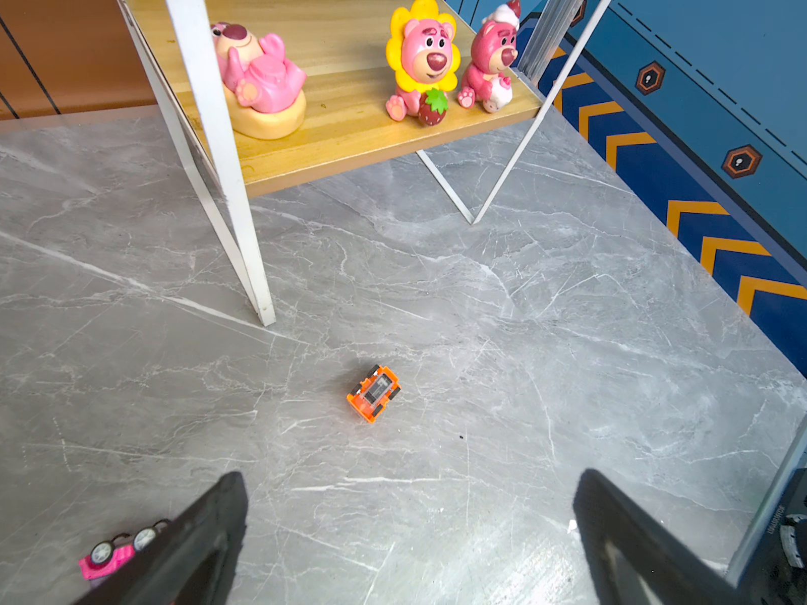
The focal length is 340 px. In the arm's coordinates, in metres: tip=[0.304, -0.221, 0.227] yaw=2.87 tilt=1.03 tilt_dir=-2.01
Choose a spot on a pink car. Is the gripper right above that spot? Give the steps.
Pink car: pixel (105, 557)
Spot straight below the gripper: (339, 509)
Offset right in the picture ≈ -0.139 m
Offset up in the picture ≈ -0.023 m
Picture right, in the arm's axes = (cos(yaw), sin(yaw)) = (cos(2.87), sin(2.87)) = (-0.963, 0.268)
Picture up, in the arm's axes = (-sin(yaw), cos(yaw)) = (-0.268, -0.963)
Move = offset right × picture right + offset up × picture up = -0.139 × (-0.963, 0.268) + (-0.023) × (-0.268, -0.963) = (0.140, -0.015) m
Goal = tip + move = (0.304, -0.221) + (0.140, -0.015) = (0.444, -0.236) m
Distance to move = √(0.140² + (-0.015)²) = 0.141 m
Lined up (within 0.02 m)? 0.141 ≥ 0.02, so no
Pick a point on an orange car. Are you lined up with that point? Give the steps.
Orange car: pixel (373, 392)
Spot straight below the gripper: (339, 509)
Offset right in the picture ≈ 0.017 m
Offset up in the picture ≈ 0.080 m
Picture right, in the arm's axes = (cos(yaw), sin(yaw)) = (cos(2.87), sin(2.87)) = (-0.963, 0.268)
Picture up, in the arm's axes = (-sin(yaw), cos(yaw)) = (-0.268, -0.963)
Move = offset right × picture right + offset up × picture up = 0.017 × (-0.963, 0.268) + 0.080 × (-0.268, -0.963) = (-0.038, -0.072) m
Goal = tip + move = (0.304, -0.221) + (-0.038, -0.072) = (0.266, -0.293) m
Distance to move = √((-0.038)² + (-0.072)²) = 0.081 m
Lined up (within 0.02 m)? 0.081 ≥ 0.02, so no
